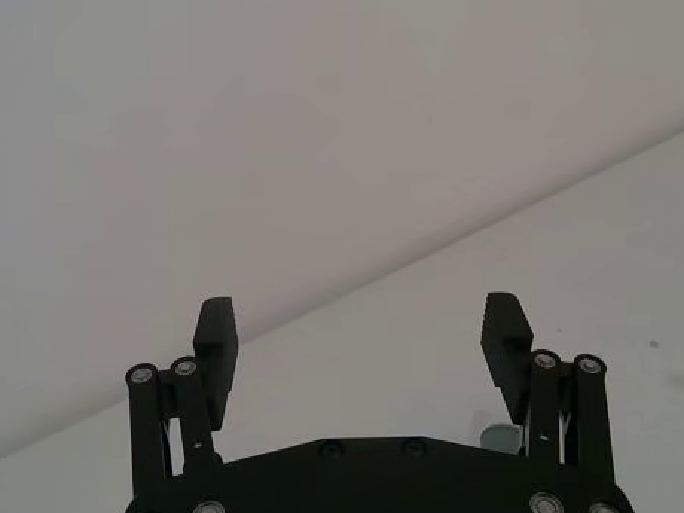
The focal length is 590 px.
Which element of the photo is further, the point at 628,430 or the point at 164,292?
the point at 164,292

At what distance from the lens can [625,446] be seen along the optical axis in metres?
0.302

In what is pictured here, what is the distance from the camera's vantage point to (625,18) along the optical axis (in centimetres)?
48.0

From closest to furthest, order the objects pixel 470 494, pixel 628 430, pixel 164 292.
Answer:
pixel 470 494 → pixel 628 430 → pixel 164 292

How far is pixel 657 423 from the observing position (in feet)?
1.007

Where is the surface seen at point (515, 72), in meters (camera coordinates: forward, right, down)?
(0.462, 0.139, -0.148)

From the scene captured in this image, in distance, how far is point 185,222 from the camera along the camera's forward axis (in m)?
0.413

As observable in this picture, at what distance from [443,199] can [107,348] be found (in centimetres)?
29.0

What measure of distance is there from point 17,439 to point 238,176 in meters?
0.259

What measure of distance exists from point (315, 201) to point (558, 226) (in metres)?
0.195

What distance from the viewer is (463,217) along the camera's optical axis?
0.512 m

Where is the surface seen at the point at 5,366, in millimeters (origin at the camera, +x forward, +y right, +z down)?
(408, -234, 76)

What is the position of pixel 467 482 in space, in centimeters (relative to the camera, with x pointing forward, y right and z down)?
(10.8, 2.3, 4.1)

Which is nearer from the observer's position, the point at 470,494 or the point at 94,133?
the point at 470,494

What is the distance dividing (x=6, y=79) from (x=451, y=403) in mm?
322

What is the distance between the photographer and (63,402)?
1.442 feet

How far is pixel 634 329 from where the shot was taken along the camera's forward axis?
14.13 inches

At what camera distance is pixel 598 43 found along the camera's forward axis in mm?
481

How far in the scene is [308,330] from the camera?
0.448 m

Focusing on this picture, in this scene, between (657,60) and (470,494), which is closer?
(470,494)

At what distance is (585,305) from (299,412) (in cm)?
19.9

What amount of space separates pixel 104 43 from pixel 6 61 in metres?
0.054

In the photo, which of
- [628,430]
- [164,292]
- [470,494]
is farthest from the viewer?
[164,292]
